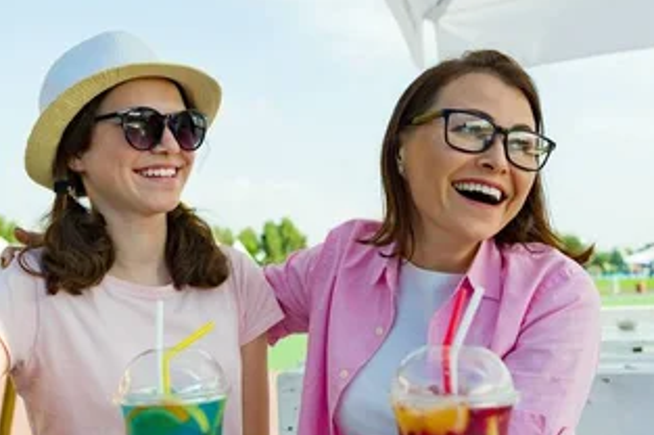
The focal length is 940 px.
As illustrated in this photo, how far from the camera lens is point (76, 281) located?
1.59 metres

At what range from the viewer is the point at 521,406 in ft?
4.11

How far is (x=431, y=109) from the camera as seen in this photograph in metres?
1.68

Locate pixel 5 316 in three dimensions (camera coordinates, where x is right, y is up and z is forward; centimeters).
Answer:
(-52, -16, 153)

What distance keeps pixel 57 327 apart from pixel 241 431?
1.26 feet

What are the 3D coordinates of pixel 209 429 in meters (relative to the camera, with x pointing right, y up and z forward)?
(-0.12, -0.22, 0.97)

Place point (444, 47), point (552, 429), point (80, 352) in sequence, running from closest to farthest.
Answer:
point (552, 429) → point (80, 352) → point (444, 47)

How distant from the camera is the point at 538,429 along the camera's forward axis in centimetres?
121

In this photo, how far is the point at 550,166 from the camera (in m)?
1.67

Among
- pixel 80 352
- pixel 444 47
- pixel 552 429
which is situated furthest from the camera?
pixel 444 47

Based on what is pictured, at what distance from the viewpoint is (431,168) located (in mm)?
1608

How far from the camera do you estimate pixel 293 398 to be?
230 centimetres

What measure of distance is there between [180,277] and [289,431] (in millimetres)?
781

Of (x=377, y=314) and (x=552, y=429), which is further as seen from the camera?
(x=377, y=314)

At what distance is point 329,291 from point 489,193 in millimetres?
392

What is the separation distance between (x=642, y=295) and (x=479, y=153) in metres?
10.0

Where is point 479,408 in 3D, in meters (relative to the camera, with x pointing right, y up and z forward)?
(0.14, -0.17, 0.84)

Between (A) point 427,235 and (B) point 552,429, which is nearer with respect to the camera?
(B) point 552,429

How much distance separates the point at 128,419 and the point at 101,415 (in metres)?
0.65

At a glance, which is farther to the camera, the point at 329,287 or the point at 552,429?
the point at 329,287

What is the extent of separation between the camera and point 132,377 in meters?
1.00

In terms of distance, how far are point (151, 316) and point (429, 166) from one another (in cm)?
54

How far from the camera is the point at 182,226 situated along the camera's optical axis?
1.78 meters
